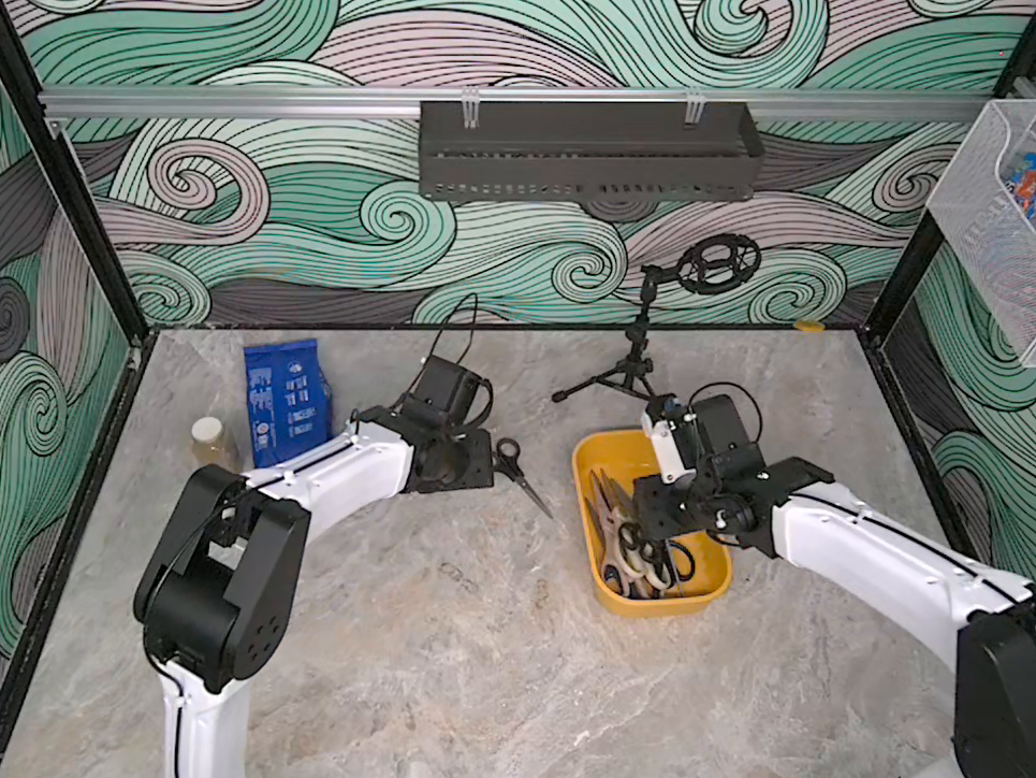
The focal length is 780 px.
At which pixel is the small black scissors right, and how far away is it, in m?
(514, 471), 1.061 m
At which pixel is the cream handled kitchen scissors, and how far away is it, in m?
(607, 522), 0.989 m
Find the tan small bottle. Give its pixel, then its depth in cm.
(205, 433), 97.5 cm
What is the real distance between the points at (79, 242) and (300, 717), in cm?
73.1
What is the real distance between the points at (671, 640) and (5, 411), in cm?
83.6
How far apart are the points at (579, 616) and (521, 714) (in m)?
0.137
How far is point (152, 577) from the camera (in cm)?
54.2
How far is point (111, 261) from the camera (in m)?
1.160
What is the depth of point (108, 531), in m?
1.004
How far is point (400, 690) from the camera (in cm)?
87.3
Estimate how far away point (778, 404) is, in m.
1.145
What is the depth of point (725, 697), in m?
0.866
